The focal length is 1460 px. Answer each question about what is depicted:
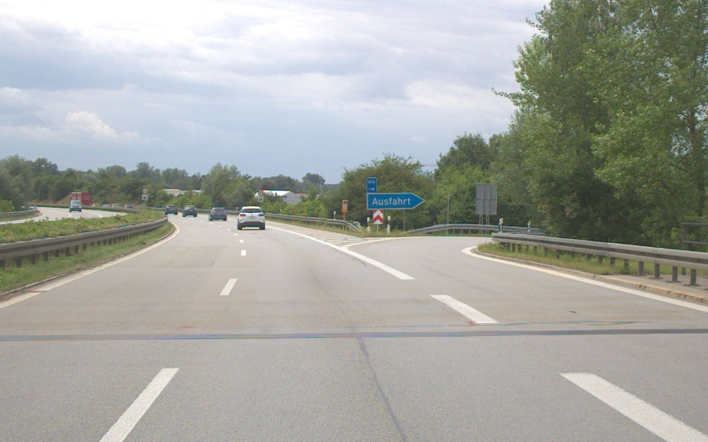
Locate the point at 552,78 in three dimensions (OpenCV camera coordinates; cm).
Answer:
(653, -467, 4815)

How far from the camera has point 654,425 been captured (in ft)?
34.4

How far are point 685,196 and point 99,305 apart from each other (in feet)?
67.2

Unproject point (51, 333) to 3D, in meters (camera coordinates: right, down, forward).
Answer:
(-3.88, 1.44, 18.69)

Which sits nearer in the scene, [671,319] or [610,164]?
[671,319]

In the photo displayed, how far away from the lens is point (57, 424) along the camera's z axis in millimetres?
10661

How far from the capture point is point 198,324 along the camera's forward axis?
65.1 feet

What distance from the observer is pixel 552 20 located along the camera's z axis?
47.8 m

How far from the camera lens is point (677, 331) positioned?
18.4 m

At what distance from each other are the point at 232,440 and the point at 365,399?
2195mm

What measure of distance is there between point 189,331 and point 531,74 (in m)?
34.6

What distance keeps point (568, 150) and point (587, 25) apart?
4.38 m

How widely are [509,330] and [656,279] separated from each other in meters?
11.8

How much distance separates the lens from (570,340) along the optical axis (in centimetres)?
1731

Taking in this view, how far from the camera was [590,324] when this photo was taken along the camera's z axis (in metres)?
19.4

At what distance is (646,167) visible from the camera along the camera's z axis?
125ft

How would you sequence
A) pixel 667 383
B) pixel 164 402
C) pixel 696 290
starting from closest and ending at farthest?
pixel 164 402, pixel 667 383, pixel 696 290

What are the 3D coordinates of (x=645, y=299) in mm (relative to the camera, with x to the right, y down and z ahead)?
(4898, 1316, 24558)

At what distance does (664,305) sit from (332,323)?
6071mm

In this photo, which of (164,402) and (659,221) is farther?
(659,221)

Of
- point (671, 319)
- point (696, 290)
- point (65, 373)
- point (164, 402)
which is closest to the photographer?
point (164, 402)

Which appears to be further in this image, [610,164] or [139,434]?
[610,164]

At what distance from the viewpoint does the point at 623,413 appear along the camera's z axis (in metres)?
11.1
